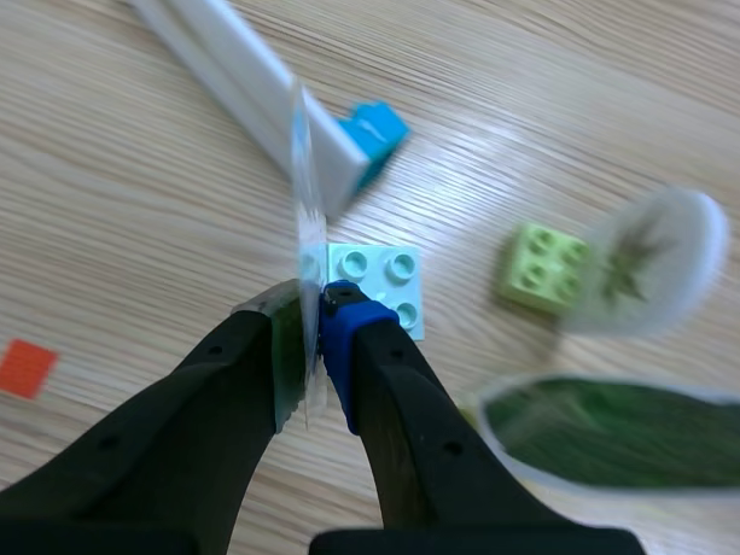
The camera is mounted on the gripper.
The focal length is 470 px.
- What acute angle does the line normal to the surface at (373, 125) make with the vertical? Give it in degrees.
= 5
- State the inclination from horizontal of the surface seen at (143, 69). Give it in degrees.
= 0
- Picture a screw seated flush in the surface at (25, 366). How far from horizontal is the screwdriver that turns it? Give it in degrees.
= 90
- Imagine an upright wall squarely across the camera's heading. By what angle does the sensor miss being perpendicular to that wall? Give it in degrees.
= 15
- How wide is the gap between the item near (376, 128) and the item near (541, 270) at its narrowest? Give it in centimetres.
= 7
